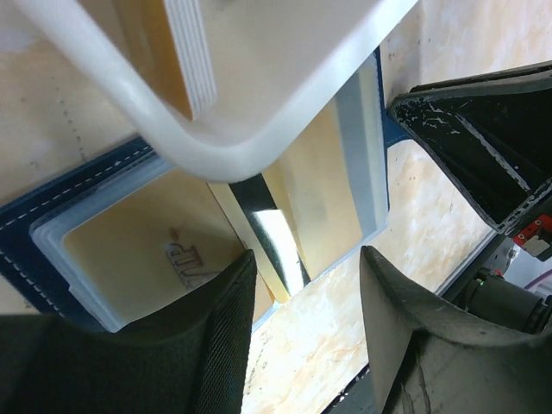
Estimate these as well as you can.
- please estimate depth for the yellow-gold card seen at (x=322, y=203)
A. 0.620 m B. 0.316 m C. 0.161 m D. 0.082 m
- C.
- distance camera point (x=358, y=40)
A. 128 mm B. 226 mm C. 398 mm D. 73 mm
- D.
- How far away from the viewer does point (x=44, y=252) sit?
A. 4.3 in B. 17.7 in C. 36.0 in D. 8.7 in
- A.
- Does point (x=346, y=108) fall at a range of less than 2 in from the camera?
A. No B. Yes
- A.
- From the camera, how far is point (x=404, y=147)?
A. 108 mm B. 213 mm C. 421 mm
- B.
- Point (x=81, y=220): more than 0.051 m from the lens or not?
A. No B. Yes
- B.
